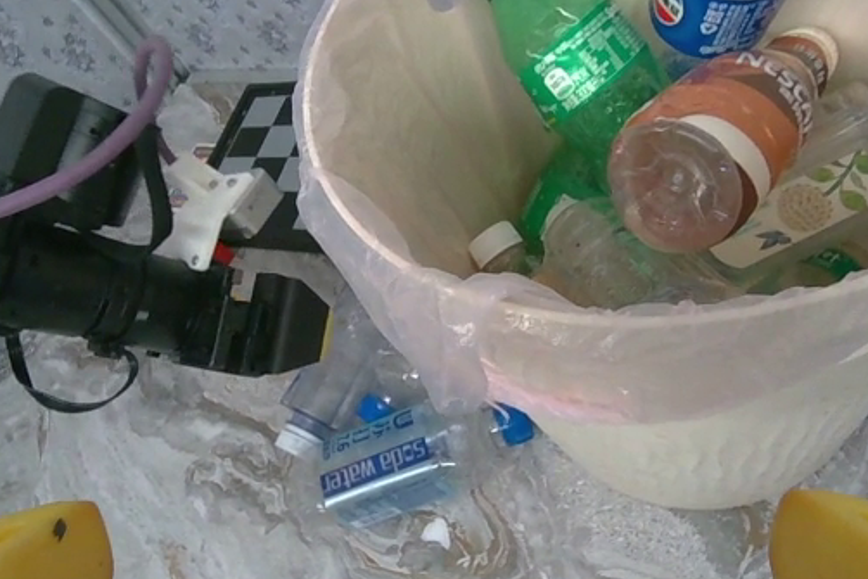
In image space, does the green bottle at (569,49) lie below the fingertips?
no

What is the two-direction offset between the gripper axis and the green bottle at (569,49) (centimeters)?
6.2 centimeters right, 3.4 centimeters up

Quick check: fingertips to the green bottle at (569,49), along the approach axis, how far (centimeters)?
around 25.3 centimeters

